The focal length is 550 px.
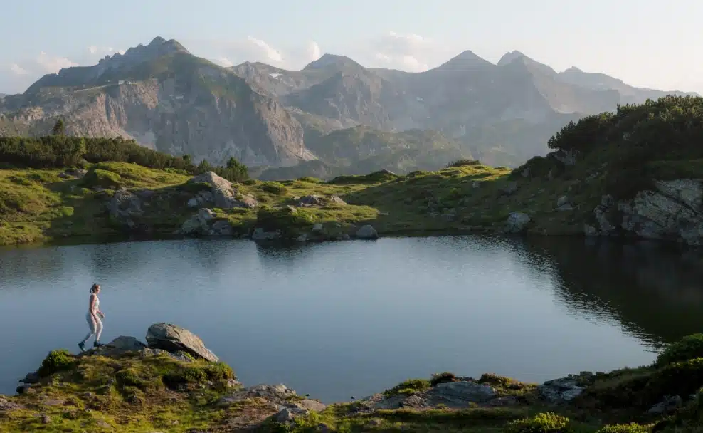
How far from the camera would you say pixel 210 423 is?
2983 cm

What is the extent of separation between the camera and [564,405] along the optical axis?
29266 millimetres

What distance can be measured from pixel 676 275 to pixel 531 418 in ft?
197

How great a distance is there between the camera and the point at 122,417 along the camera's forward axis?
99.6 feet

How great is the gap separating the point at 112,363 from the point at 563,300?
48.0 m

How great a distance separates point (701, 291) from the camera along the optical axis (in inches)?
2511

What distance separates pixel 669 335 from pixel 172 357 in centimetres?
4218

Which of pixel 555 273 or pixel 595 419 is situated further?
pixel 555 273

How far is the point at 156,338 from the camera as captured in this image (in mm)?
42344

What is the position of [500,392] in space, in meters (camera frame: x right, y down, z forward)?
(8.93, 10.51, 32.75)

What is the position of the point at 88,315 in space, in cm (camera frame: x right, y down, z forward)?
(-2005, 751, 4169)

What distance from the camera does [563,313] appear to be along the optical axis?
57906 millimetres

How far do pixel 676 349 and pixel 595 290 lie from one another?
3788 centimetres

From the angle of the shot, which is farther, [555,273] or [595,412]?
[555,273]

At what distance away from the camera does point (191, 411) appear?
31.9 m

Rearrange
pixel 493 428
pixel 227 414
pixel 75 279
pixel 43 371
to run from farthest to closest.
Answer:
pixel 75 279 > pixel 43 371 > pixel 227 414 > pixel 493 428

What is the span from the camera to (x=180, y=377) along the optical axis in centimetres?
3625

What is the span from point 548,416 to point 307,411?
12.6 m

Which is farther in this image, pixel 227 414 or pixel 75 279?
pixel 75 279

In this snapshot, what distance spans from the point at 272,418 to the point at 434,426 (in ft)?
28.2

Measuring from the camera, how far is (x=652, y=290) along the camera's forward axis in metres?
65.4

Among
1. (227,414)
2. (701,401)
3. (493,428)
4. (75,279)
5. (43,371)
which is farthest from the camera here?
(75,279)

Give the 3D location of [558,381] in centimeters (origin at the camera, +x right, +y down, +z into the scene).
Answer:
(1234, 980, 3253)
